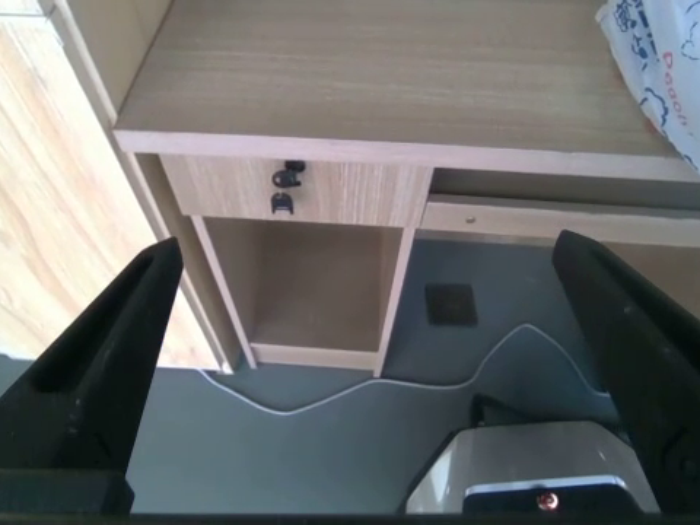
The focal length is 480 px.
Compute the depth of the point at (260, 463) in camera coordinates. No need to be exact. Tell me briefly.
Around 92 cm.
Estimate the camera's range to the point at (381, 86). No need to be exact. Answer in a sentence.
It's roughly 49 cm from the lens.
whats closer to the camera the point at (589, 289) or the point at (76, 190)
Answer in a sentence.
That's the point at (589, 289).
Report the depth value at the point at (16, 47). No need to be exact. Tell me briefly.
Close to 36 cm.
